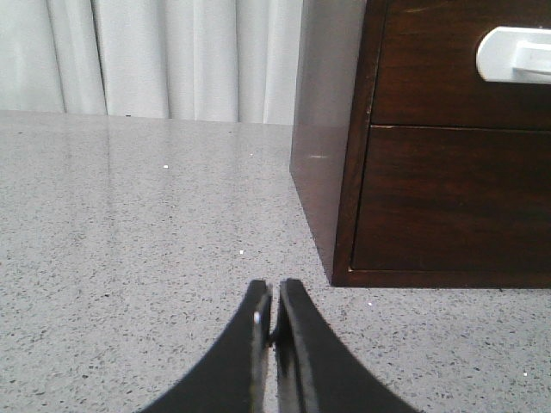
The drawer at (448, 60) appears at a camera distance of 243 millimetres.
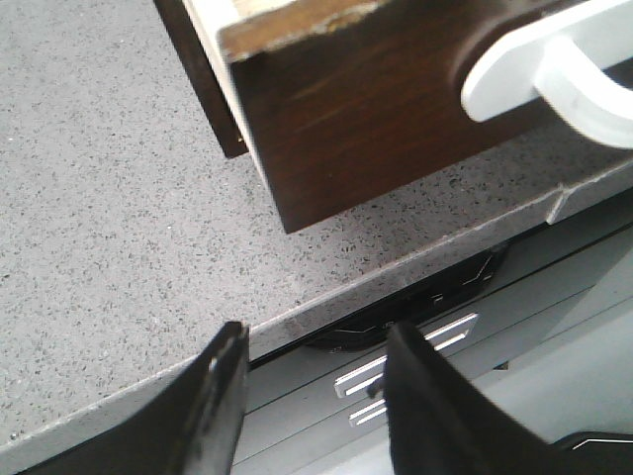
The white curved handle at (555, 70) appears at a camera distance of 115 millimetres.
